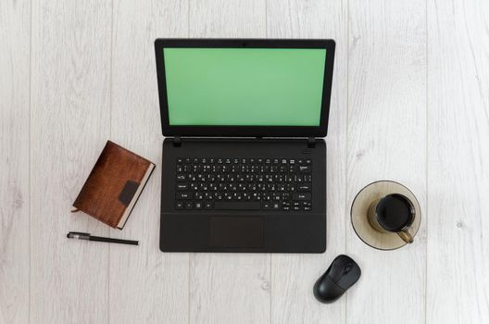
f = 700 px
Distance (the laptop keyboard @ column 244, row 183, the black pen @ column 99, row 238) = 0.31 m
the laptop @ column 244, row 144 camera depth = 1.39 m
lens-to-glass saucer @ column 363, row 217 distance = 1.39 m
